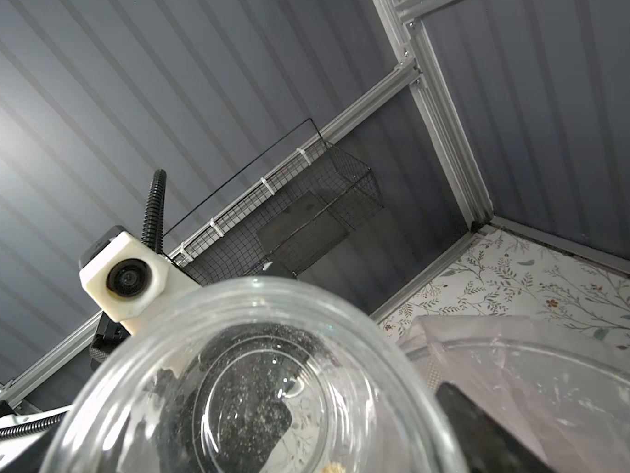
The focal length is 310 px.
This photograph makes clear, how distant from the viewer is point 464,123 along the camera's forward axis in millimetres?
644

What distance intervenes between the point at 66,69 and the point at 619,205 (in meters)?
0.846

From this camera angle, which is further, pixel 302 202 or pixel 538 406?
pixel 302 202

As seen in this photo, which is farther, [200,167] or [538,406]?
[200,167]

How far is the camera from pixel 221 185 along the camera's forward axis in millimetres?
562

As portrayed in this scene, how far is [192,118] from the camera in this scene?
51.3 centimetres

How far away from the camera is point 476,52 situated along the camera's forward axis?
20.27 inches

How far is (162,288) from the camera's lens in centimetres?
15.4

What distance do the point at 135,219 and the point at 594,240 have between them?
795mm

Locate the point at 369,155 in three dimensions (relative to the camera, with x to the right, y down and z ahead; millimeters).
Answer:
(109, -157, 651)

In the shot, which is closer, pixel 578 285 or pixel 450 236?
pixel 578 285

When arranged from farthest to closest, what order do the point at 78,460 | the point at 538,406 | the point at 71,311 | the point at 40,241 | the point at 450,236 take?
the point at 450,236, the point at 71,311, the point at 40,241, the point at 538,406, the point at 78,460

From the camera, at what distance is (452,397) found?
93 millimetres

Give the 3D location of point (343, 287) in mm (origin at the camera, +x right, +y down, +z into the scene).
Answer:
(61, 109, 731)

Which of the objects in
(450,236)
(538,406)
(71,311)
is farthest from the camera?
(450,236)

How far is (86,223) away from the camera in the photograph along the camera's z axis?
1.650ft

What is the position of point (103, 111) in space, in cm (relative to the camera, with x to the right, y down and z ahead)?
(-34.8, -19.0, 46.4)

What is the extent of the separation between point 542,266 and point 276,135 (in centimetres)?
53.4

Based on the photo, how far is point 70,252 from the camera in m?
0.508

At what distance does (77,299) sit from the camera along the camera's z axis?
1.762ft

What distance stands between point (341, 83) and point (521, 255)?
0.465m

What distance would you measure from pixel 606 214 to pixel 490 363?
1.432 ft

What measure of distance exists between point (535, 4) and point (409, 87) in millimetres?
243
